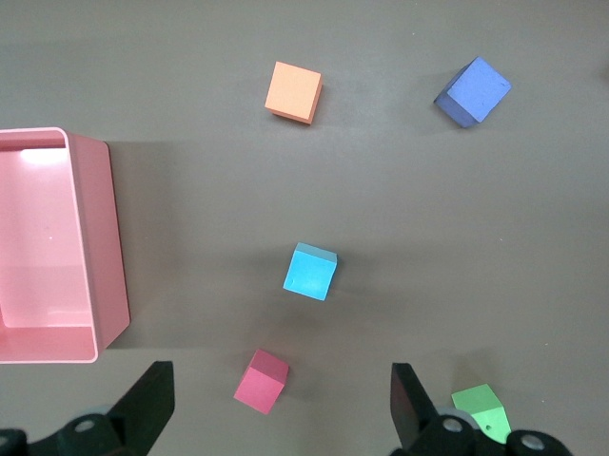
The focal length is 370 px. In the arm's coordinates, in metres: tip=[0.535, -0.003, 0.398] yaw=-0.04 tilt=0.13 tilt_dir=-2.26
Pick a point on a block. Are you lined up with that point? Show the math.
Block: at (479, 87)
Spot straight below the gripper: (321, 222)
Gap right in the image ≈ 0.204 m
Gap up in the image ≈ 0.179 m
Image right, in the arm's axes = (cos(yaw), sin(yaw)) = (cos(-0.04), sin(-0.04)) = (0.999, -0.040)
Image up, in the arm's axes = (-sin(yaw), cos(yaw)) = (0.040, 0.999)
Move = gap right × image right + gap up × image up = 0.204 × (0.999, -0.040) + 0.179 × (0.040, 0.999) = (0.211, 0.171) m
Target = tip + move = (0.535, -0.003) + (0.211, 0.171) = (0.746, 0.168) m
Distance to move = √(0.211² + 0.171²) = 0.272 m
Lined up (within 0.02 m)? 0.272 ≥ 0.02, so no
